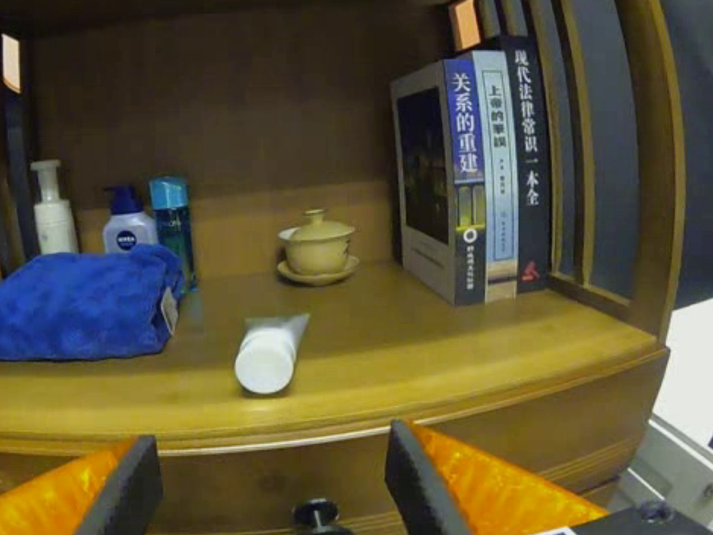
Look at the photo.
<question>how far away is the countertop located at (435, 342) from the camera in this shot
A. 38.6 cm
B. 64.3 cm</question>
<answer>A</answer>
<question>Quick one: the folded blue towel located at (76, 304) or the lidded teacup located at (318, 245), which is farther out from the camera?
A. the lidded teacup
B. the folded blue towel</question>
<answer>A</answer>
<question>is the closed drawer located at (253, 494) further away than 42 cm from cam
A. Yes
B. No</question>
<answer>B</answer>
<question>Could you tell me how far apart the point at (145, 239) and the folded blue towel located at (76, 304) really are?
A. 18.6 cm
B. 5.4 cm
C. 34.6 cm
D. 10.0 cm</question>
<answer>A</answer>
